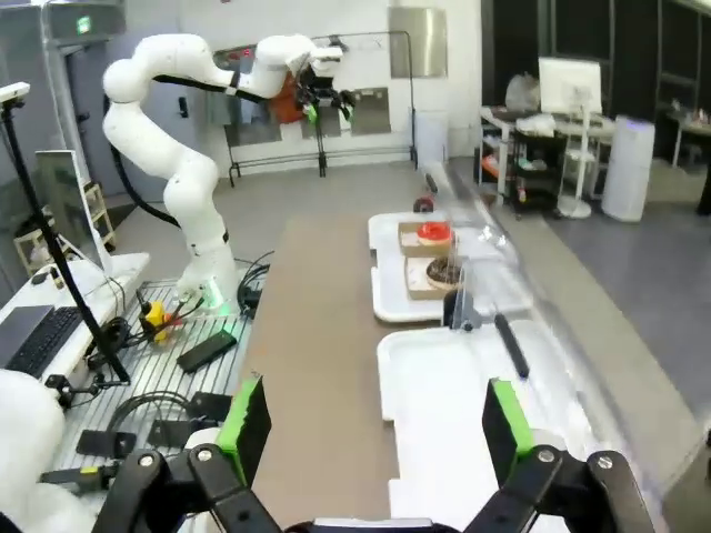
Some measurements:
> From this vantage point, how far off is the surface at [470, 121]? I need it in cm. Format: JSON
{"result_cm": 413}
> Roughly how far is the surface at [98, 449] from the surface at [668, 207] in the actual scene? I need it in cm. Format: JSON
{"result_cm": 451}
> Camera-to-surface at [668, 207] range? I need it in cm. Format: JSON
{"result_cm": 315}
